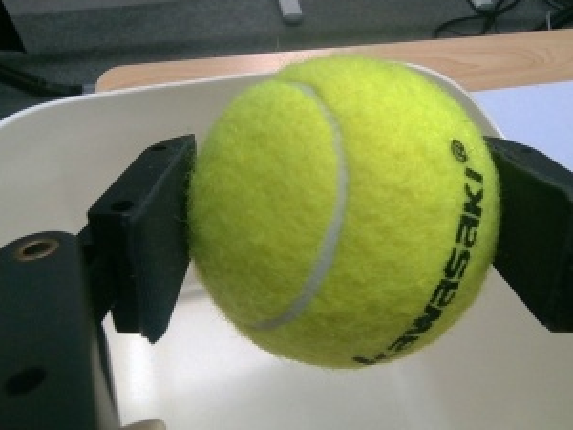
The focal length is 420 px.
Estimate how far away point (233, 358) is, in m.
0.233
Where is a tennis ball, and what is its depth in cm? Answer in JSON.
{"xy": [344, 207], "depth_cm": 5.9}
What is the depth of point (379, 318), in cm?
6.3
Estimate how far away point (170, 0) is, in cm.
145.4
